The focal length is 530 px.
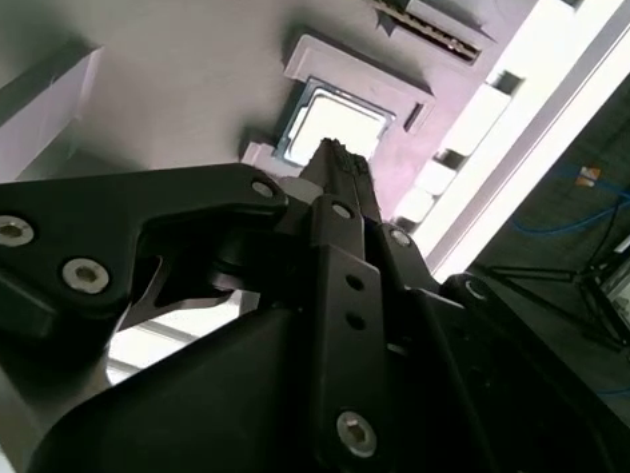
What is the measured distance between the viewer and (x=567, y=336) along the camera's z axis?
1516 mm

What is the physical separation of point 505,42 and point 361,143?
0.067 metres

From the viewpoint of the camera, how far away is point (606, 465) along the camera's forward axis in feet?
0.276

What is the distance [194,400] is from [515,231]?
134.0cm

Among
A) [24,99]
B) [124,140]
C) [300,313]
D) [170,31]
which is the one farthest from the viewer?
[124,140]

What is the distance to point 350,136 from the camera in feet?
0.684

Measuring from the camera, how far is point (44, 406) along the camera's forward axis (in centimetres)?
6.6

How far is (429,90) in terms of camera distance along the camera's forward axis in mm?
207

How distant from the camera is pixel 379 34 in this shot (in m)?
0.198

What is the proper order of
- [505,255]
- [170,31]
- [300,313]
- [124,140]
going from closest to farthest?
[300,313]
[170,31]
[124,140]
[505,255]

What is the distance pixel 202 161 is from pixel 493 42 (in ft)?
0.411

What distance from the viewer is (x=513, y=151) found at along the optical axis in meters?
0.237

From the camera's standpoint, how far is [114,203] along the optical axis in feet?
0.291

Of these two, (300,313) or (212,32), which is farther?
(212,32)

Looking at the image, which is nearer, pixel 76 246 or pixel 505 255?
pixel 76 246

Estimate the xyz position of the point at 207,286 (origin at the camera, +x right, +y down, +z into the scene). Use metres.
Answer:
(-0.022, 0.010, 0.110)

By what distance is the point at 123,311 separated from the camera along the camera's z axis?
74 mm

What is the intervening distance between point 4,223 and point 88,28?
0.150m

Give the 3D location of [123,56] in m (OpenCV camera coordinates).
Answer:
(-0.075, -0.070, 0.201)

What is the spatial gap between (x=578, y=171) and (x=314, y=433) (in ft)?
4.292

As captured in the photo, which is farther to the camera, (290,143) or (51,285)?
(290,143)

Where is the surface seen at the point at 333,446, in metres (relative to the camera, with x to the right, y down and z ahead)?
(0.002, 0.024, 0.063)

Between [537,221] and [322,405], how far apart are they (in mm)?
1336
